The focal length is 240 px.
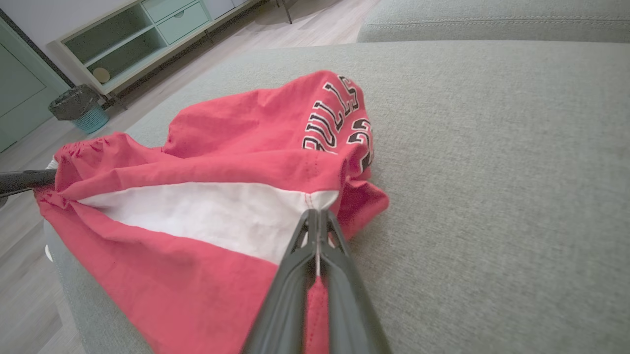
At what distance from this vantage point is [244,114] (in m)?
0.223

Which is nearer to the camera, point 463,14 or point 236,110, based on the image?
point 236,110

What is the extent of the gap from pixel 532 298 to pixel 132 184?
0.272 meters

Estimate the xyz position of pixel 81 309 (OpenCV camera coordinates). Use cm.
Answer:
(-18.3, 8.9, 18.2)

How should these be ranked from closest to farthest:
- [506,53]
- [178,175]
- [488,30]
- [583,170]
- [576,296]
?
[576,296] → [583,170] → [178,175] → [506,53] → [488,30]

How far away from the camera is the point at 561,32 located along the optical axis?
1.100 ft

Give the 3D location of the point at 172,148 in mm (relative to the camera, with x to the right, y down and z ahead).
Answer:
(-138, -47, 233)

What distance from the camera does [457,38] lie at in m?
0.405

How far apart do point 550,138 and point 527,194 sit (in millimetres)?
50

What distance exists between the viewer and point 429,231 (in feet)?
0.433

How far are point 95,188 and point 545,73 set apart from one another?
15.30 inches

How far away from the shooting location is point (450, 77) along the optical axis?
207 millimetres

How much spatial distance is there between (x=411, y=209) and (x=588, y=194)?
91 millimetres

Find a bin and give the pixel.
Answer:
(78, 108)

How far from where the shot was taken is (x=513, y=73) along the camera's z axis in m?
0.196

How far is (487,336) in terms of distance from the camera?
0.334ft

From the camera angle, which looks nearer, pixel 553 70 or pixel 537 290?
pixel 537 290

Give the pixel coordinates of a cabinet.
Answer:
(148, 29)

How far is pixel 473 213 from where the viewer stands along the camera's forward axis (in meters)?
0.131

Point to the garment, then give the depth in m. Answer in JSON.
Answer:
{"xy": [221, 147], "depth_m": 0.225}
